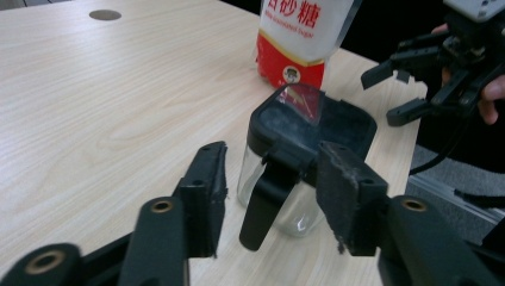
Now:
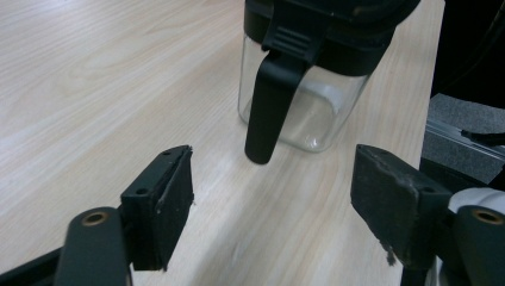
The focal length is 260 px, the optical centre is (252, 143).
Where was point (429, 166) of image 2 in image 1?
hidden
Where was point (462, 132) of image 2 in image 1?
[455, 192]
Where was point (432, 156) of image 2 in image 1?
hidden
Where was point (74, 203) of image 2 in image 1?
hidden
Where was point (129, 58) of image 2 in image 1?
[148, 131]
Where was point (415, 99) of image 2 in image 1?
[393, 186]
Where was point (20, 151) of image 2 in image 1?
[50, 219]
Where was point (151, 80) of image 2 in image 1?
[165, 154]
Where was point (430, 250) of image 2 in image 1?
on the gripper
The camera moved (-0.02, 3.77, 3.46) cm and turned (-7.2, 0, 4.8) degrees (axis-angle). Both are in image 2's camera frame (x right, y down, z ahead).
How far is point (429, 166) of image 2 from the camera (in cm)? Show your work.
Match in image 1: hidden, so can't triangulate
Depth ≈ 38.3 cm
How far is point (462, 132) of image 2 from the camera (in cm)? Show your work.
Match in image 1: (455, 192)
Lens distortion: small
With the camera's turn undone = (455, 192) rotated by (7.2, 0, -4.8) degrees = (455, 142)
Shift in y = 142 - 132 = 10 px
Pixels from centre = 142 - 143 = -1 px
Depth = (focal length · move down - pixels from centre · move ahead) / shift = (260 · 3.77 - (-1) · 3.46) / 10 = (980.2 - (-3.46)) / 10 = 983.66 / 10 = 98.4 cm
